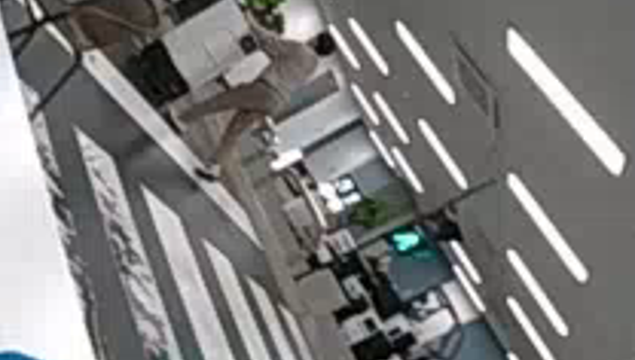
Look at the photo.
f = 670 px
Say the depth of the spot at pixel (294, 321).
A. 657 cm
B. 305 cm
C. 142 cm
A. 657 cm
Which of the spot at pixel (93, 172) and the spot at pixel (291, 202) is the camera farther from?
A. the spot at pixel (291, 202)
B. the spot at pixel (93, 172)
A. the spot at pixel (291, 202)
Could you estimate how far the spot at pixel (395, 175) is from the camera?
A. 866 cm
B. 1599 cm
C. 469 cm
A. 866 cm
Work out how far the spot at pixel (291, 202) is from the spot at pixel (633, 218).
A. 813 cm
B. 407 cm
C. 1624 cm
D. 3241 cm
B. 407 cm
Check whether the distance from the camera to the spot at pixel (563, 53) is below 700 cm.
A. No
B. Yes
B. Yes
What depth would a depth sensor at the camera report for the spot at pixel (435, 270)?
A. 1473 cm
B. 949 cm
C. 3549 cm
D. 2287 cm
B. 949 cm
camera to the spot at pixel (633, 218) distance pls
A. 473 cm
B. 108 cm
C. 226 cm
A. 473 cm
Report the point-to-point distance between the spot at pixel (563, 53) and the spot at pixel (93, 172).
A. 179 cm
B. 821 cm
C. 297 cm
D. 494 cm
C. 297 cm
